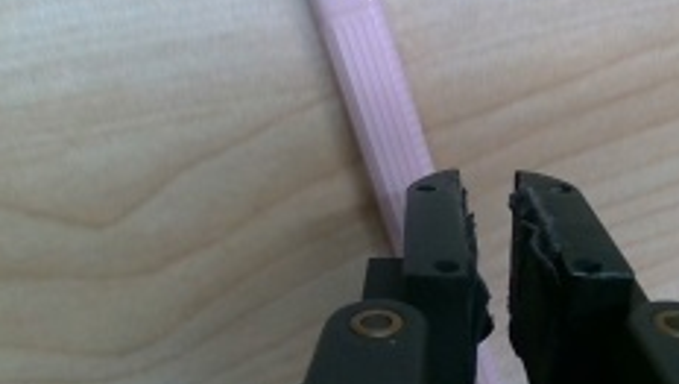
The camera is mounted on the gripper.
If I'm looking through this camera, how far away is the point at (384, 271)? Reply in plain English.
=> The point at (384, 271) is at a depth of 89 millimetres.
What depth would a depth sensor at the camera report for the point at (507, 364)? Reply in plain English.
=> The image puts the point at (507, 364) at a depth of 132 millimetres.
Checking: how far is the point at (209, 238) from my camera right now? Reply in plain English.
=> The point at (209, 238) appears at a camera distance of 123 millimetres.
